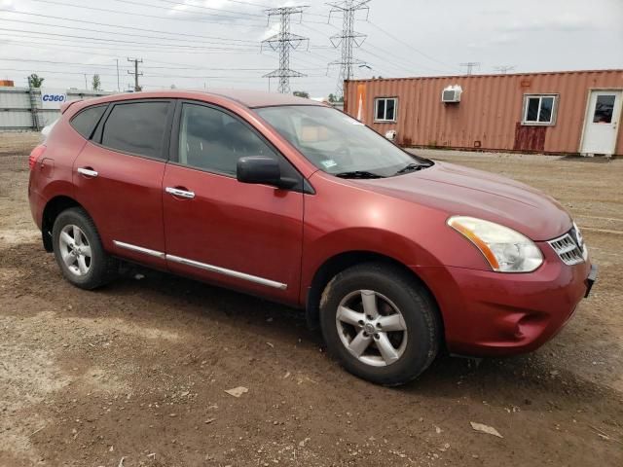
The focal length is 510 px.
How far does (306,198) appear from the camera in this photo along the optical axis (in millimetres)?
3066

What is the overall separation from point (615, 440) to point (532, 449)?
1.47 feet

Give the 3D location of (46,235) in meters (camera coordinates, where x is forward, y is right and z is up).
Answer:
(4.67, -2.42, -0.02)

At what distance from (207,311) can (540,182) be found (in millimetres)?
9319

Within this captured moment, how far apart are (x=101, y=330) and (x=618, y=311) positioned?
4.00 meters

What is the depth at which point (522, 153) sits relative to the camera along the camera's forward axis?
19344 millimetres

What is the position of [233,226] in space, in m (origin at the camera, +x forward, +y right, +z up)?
(3.32, -0.51, 0.05)

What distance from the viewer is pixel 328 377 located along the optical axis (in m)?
3.12

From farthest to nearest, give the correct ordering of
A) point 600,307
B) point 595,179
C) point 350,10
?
point 350,10 > point 595,179 > point 600,307

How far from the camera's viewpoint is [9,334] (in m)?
3.65

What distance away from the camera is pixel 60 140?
14.5 feet

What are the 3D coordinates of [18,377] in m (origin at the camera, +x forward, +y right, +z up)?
(3.08, -1.76, -0.86)

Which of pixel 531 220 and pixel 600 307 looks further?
pixel 600 307

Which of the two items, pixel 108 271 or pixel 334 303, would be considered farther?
pixel 108 271

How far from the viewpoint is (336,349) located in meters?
3.13

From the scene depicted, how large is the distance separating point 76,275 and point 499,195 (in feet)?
11.5

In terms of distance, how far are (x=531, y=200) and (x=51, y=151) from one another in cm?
387

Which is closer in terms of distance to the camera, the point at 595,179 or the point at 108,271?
the point at 108,271

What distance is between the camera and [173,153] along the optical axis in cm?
371

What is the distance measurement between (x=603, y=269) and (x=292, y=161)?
3.58 meters

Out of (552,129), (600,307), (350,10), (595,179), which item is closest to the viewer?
(600,307)

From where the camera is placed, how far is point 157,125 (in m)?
3.88

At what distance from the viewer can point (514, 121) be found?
62.8 feet
